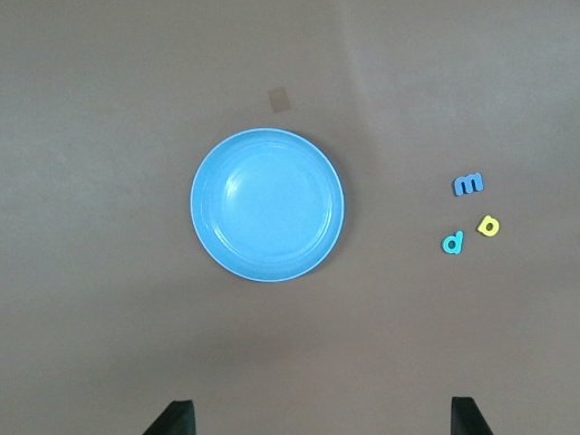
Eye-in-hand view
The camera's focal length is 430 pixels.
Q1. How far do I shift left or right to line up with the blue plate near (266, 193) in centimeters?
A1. 10.4 cm to the left

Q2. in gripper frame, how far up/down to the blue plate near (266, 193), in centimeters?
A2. 9.2 cm up

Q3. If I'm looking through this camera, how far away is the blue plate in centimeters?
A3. About 56.9 cm

